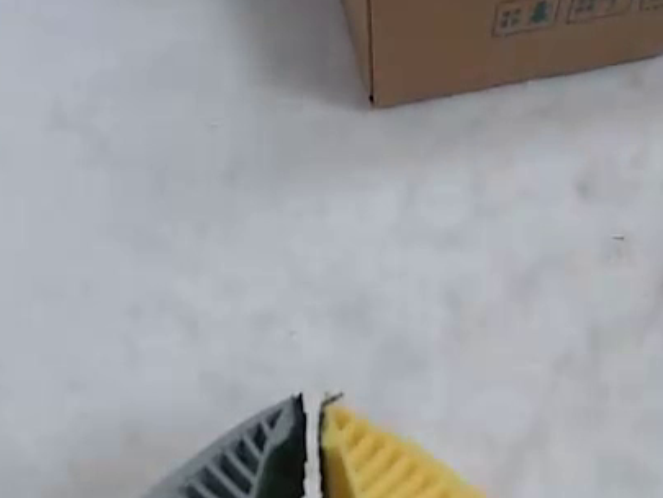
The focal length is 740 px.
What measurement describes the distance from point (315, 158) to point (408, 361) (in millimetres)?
73

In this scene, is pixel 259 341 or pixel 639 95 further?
pixel 639 95

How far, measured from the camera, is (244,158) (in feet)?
0.764

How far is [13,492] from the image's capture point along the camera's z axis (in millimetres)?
183

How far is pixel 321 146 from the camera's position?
0.233 metres

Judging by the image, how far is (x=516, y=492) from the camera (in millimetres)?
173

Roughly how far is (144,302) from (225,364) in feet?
0.102

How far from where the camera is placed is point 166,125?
0.242 m

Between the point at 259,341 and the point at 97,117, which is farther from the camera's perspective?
the point at 97,117

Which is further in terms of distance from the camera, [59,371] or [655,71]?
[655,71]

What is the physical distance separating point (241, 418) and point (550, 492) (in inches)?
3.08

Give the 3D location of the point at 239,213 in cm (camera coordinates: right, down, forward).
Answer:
(-2.7, -1.0, 22.2)

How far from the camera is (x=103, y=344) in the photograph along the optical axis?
20.3cm

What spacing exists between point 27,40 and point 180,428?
15.8 centimetres

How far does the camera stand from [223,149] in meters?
0.235

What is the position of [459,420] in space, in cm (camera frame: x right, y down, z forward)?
(3.2, 4.3, 18.3)

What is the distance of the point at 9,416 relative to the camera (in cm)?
19.4

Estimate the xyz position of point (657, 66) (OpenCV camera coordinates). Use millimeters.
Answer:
(105, -59, 239)

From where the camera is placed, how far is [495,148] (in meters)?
0.227

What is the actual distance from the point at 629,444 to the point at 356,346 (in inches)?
2.85

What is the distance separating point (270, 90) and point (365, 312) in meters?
0.088
